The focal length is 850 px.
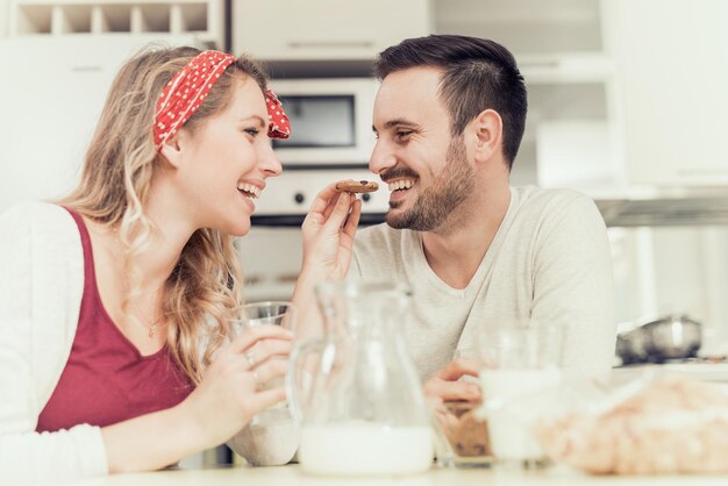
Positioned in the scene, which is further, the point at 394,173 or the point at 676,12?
the point at 676,12

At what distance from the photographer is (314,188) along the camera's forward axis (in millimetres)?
2766

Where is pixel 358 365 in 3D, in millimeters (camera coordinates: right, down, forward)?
(-5, 107, 742)

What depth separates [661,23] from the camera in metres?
2.95

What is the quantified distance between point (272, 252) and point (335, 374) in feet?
6.79

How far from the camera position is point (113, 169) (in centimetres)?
140

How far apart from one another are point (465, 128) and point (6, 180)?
1.41 m

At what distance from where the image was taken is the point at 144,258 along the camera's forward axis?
1397 millimetres

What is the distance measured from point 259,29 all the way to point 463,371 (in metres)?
2.14

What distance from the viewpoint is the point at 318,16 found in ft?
9.36

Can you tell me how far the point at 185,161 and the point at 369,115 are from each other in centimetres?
142

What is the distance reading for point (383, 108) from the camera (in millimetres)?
1862

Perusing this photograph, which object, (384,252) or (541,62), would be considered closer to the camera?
(384,252)

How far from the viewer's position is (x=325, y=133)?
2811mm

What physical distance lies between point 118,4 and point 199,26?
0.29 metres

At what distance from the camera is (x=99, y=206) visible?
1397mm

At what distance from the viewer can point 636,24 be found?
9.68 feet

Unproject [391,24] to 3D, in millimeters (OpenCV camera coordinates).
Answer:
(91, -727, 2840)

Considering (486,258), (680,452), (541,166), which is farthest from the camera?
(541,166)

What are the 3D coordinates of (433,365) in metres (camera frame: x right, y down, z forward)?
(0.14, 0.24, 1.69)

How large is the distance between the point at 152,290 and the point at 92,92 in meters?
1.28

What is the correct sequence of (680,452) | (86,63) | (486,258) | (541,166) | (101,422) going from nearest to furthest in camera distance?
1. (680,452)
2. (101,422)
3. (486,258)
4. (86,63)
5. (541,166)
